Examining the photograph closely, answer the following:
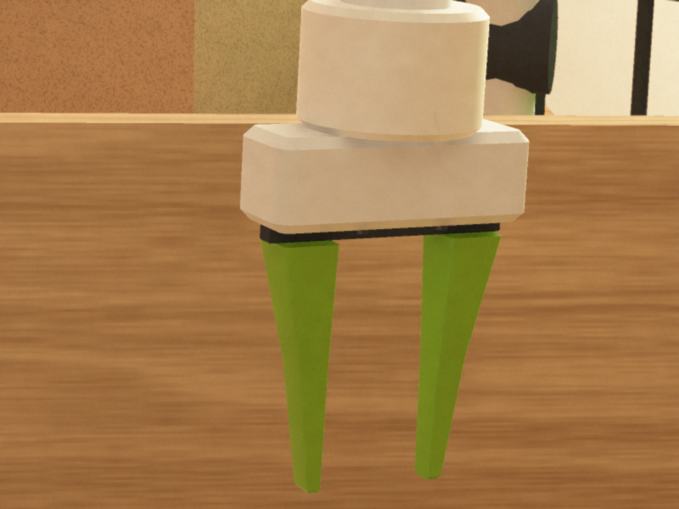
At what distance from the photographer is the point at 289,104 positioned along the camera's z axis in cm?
137.2

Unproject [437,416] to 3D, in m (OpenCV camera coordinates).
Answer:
(0.038, 0.063, 0.862)

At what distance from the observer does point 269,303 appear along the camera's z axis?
1.02 metres

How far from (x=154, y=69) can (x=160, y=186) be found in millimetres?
308

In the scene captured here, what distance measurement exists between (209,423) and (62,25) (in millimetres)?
380

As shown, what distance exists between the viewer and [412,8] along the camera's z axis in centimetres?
80.3

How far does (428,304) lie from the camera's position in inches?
33.88

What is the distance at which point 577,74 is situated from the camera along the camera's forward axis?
5.13 meters

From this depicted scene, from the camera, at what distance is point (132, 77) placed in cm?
130.6

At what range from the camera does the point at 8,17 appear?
1.35 meters

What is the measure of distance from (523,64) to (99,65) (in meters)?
0.27

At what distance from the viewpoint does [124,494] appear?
1038 millimetres

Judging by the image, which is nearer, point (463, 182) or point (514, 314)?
point (463, 182)

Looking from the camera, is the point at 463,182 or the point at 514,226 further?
the point at 514,226

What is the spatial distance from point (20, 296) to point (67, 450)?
7.7 centimetres

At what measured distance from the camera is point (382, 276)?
102.1cm

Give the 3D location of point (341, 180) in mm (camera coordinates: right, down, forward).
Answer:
(1, -27, 805)

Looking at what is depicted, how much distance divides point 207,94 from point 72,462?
330 mm

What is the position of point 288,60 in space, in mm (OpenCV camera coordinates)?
(-31, -119, 1363)

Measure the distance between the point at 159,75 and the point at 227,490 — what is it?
336 mm
